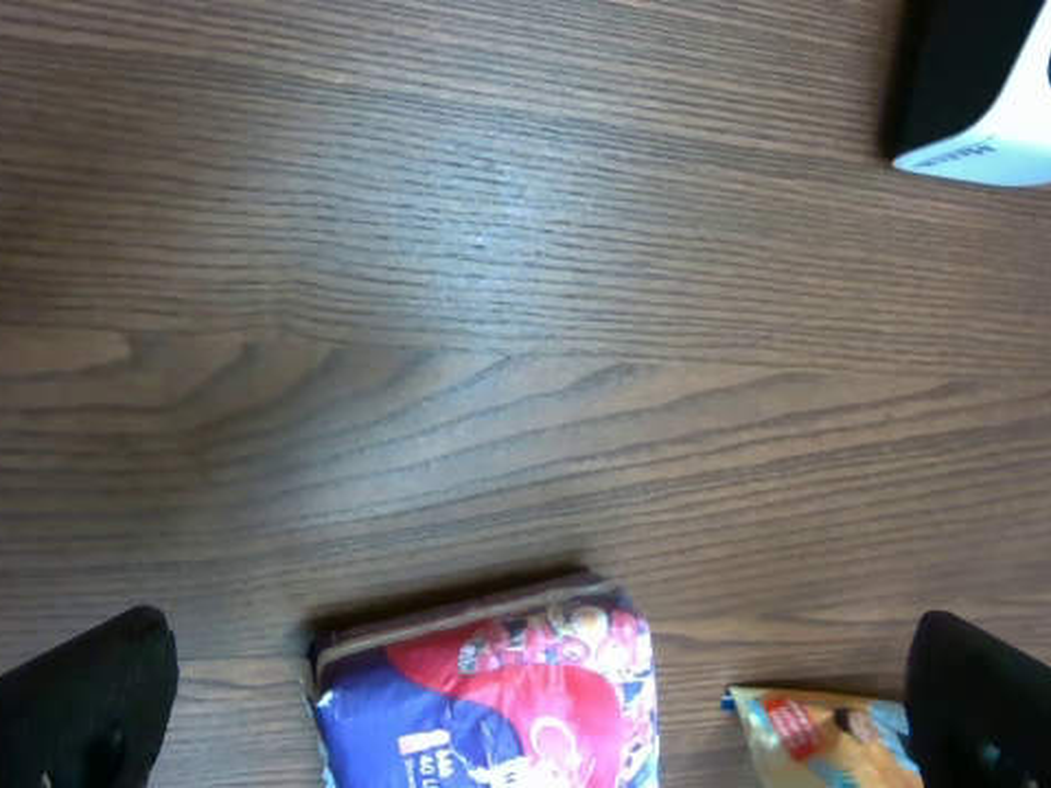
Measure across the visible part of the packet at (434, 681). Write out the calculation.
Physical span: about 12.2 cm
Opposite edges: (312, 681), (653, 681)
Span in pixels = 653 - 312 = 341 px
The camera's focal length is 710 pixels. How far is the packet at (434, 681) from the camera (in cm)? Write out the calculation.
Depth = focal length * physical span / span in pixels = 710 * 12.2 / 341 = 25.4 cm
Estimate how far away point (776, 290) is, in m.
0.307
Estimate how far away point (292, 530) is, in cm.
26.7
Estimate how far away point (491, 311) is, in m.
0.271
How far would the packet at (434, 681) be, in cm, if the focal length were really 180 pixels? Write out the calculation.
Depth = focal length * physical span / span in pixels = 180 * 12.2 / 341 = 6.4 cm
